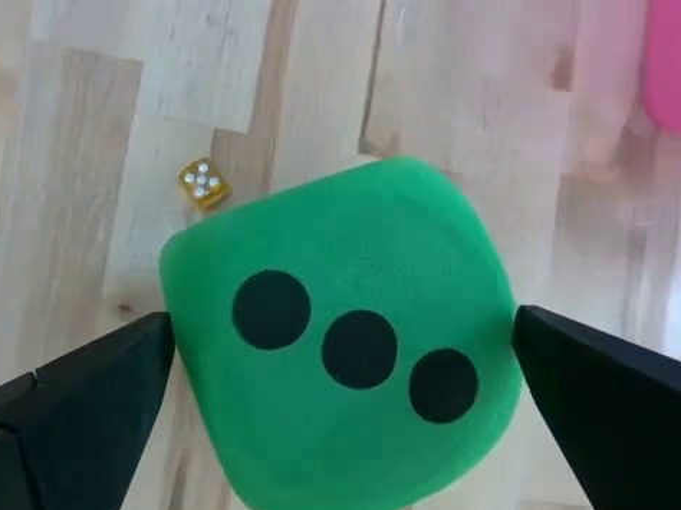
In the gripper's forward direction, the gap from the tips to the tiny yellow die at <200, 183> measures 71 mm.
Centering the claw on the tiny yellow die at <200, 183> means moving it 50 mm left and 21 mm up.
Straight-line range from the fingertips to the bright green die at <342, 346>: 8 mm.
